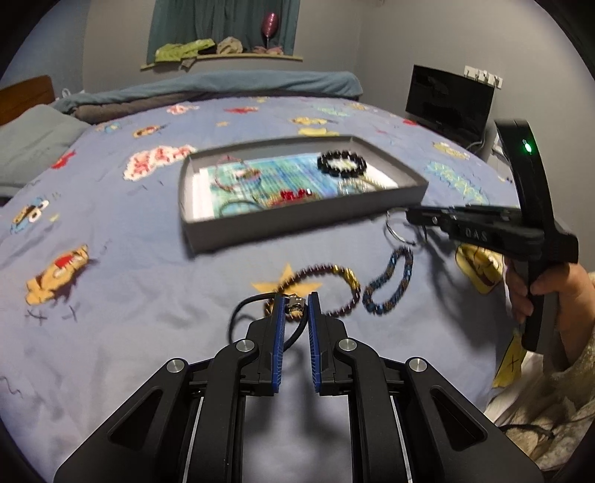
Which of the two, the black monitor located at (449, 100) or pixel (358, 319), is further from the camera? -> The black monitor located at (449, 100) is deeper.
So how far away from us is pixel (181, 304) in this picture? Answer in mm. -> About 151 millimeters from the camera.
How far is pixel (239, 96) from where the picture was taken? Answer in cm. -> Approximately 96.9 centimeters.
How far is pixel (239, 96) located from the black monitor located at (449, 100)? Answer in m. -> 1.377 meters or so.
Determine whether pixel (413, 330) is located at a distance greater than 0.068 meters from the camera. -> yes
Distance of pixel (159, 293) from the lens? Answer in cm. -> The camera is 15.4 centimeters from pixel (159, 293).
